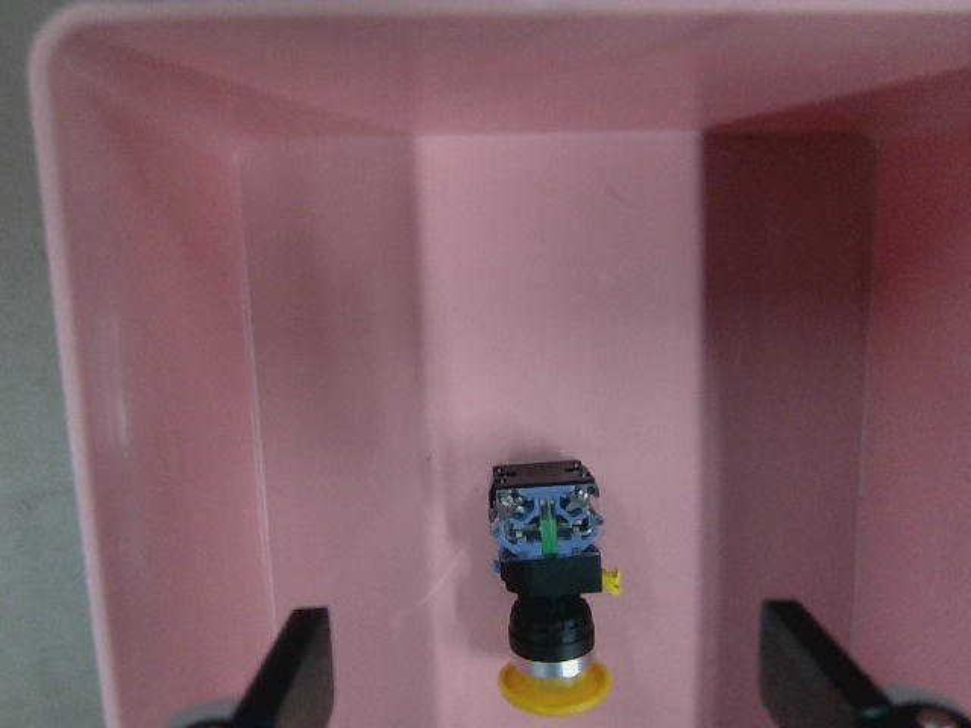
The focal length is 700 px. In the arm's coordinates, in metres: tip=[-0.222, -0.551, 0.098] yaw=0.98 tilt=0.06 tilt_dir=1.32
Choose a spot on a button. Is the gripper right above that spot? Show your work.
Button: at (549, 590)
Spot straight below the gripper: (516, 530)
Offset right in the picture ≈ 0.011 m
Offset up in the picture ≈ -0.019 m
Picture right, in the arm's axes = (cos(yaw), sin(yaw)) = (cos(0.98), sin(0.98)) = (0.557, 0.830)
Picture up, in the arm's axes = (-sin(yaw), cos(yaw)) = (-0.830, 0.557)
Move = offset right × picture right + offset up × picture up = 0.011 × (0.557, 0.830) + (-0.019) × (-0.830, 0.557) = (0.022, -0.001) m
New position = tip + move = (-0.222, -0.551) + (0.022, -0.001) = (-0.200, -0.552) m
Length of the move = √(0.022² + (-0.001)²) = 0.022 m
Lined up (within 0.02 m)? 0.022 ≥ 0.02, so no
